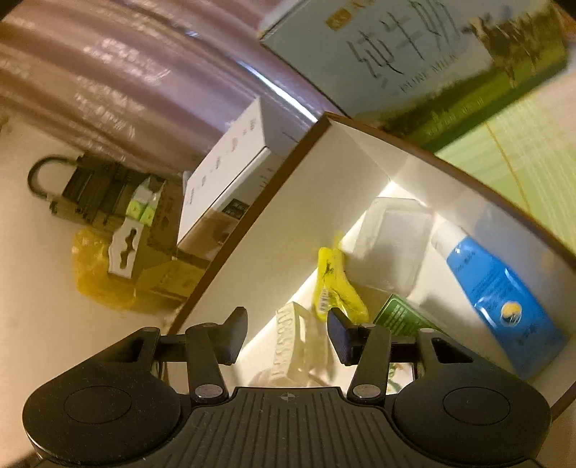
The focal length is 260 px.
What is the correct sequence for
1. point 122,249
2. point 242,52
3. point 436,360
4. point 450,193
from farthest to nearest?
1. point 122,249
2. point 242,52
3. point 450,193
4. point 436,360

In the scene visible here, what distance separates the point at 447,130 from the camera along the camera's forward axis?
0.695 ft

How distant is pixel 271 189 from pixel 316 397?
7.75 inches

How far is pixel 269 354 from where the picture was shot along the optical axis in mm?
325

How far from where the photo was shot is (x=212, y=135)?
1318mm

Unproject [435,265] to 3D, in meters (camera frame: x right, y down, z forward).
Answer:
(0.128, 0.014, 0.209)

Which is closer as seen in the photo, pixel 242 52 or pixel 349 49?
pixel 349 49

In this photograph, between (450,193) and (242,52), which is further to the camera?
(242,52)

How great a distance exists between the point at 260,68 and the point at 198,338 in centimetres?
119.7

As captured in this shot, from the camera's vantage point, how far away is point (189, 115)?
1.198 metres

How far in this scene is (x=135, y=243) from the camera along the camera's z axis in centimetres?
121.8

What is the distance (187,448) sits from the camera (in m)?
0.037

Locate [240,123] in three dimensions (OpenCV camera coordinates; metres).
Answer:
(-0.058, -0.154, 0.302)

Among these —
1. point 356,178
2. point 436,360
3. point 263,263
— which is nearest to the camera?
point 436,360

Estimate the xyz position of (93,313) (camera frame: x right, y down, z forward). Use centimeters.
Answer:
(-107.1, 35.6, 117.9)

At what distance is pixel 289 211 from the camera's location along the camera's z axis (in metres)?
0.250

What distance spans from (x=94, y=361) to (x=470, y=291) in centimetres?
21.1

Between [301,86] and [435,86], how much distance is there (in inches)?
41.88

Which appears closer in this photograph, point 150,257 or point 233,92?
point 150,257

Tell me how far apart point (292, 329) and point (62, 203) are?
1.659m

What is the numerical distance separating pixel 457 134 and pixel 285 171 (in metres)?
0.180

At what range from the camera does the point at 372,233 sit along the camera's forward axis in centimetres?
27.1

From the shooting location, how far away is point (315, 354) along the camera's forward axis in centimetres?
25.4
